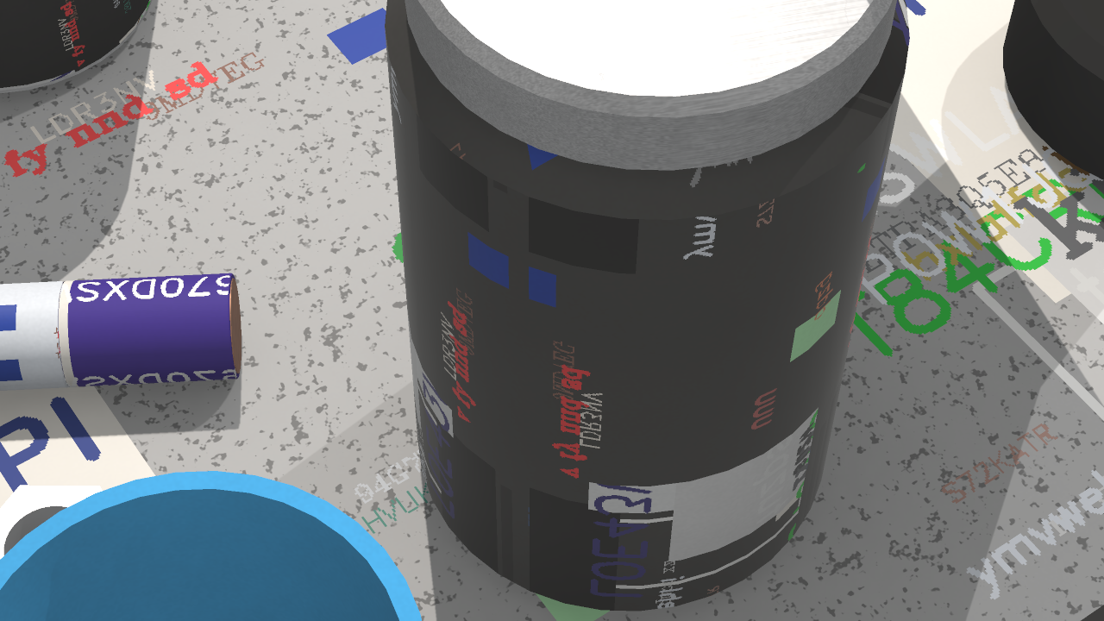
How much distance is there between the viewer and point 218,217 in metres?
0.455

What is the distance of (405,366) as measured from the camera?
433 mm

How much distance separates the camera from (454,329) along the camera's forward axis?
1.132ft

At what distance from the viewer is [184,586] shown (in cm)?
32.1

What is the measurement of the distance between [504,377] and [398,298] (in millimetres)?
102

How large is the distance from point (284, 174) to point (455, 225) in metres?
0.148

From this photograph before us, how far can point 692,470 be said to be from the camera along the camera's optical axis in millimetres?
356

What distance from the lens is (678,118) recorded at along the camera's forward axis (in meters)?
0.289

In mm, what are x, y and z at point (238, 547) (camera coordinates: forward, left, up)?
(315, 46, -35)

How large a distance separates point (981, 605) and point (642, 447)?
90 mm

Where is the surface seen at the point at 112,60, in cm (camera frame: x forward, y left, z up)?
(48.1, 9.8, 5.6)

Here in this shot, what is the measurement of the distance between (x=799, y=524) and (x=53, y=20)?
191 mm

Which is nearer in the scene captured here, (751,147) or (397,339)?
(751,147)

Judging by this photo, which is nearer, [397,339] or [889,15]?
[889,15]

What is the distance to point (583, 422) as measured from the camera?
0.345 meters

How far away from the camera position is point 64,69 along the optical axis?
47.0 centimetres

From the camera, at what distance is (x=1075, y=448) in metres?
0.422

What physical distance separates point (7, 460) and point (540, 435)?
0.407 ft

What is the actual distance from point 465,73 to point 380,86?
0.596 ft

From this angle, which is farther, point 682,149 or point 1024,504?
point 1024,504

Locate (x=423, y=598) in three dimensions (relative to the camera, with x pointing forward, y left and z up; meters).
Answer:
(0.402, 0.024, -0.054)
